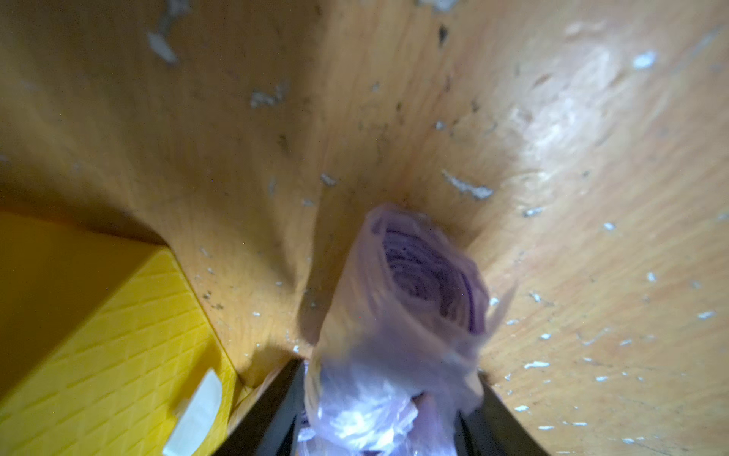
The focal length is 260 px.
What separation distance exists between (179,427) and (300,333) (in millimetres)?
71

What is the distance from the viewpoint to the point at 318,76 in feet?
0.185

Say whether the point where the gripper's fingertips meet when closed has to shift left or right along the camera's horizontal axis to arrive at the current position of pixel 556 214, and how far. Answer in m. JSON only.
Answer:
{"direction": "right", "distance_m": 0.048}

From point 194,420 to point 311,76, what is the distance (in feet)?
0.549

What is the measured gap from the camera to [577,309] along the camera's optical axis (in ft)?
0.284

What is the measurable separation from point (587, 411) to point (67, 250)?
0.243m

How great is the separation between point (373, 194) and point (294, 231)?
32 mm

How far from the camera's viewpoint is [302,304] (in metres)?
0.116

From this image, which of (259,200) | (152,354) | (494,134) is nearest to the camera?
(494,134)

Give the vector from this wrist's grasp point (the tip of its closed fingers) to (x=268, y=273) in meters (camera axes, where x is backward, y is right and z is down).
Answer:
(-0.011, -0.043, -0.032)

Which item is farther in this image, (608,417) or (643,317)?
(608,417)

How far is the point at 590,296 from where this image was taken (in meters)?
0.081

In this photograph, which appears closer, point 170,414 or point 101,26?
point 101,26

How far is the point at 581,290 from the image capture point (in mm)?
81

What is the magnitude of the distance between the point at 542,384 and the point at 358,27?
15.4 centimetres

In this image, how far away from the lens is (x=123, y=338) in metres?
0.096

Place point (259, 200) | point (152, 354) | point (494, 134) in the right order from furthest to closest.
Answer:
point (152, 354) > point (259, 200) > point (494, 134)

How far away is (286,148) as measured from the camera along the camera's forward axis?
6.9 cm

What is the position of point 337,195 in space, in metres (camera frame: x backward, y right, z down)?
(-0.075, -0.009, -0.008)

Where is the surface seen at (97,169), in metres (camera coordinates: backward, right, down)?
(-0.087, -0.093, -0.018)

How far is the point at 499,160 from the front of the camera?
6.1 cm

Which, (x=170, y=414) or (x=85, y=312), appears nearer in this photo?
(x=85, y=312)

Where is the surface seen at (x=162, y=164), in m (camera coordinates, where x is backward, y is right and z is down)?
(-0.080, -0.065, -0.018)

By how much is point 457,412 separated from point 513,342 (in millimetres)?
43

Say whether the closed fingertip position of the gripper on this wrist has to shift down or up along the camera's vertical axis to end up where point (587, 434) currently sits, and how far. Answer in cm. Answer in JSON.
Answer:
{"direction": "down", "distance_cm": 6.2}

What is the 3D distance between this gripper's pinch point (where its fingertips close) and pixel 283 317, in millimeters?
54

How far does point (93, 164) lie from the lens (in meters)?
0.085
